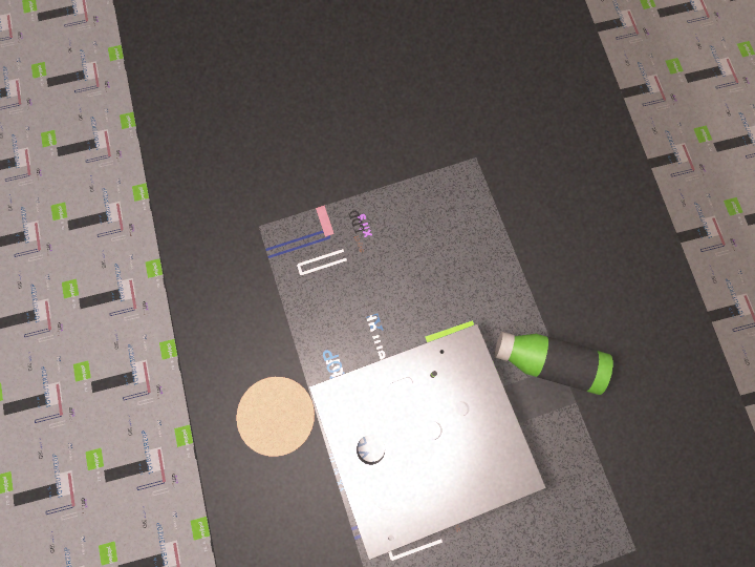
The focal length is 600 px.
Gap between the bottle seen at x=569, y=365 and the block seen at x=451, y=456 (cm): 1.2
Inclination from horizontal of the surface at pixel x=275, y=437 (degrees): 0
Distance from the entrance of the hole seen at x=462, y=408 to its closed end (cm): 1.6
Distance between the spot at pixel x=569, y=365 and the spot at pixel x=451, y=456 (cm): 15.9
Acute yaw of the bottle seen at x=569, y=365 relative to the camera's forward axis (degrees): 74
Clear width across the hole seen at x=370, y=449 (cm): 3.0
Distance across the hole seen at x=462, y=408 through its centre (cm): 1.4
